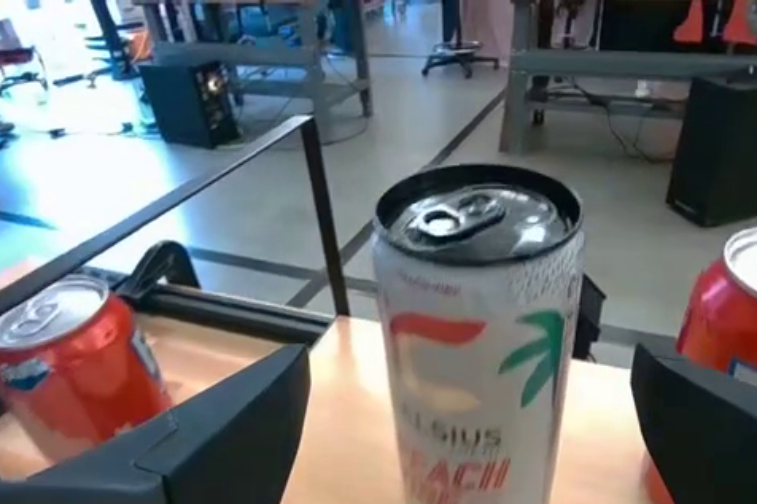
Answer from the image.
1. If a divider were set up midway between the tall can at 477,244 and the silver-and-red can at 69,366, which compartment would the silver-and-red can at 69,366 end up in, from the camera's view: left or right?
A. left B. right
A. left
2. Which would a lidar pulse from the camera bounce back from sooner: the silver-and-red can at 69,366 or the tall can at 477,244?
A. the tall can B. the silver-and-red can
A. the tall can
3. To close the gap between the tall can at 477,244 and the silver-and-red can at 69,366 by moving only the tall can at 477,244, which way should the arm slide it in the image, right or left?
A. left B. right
A. left
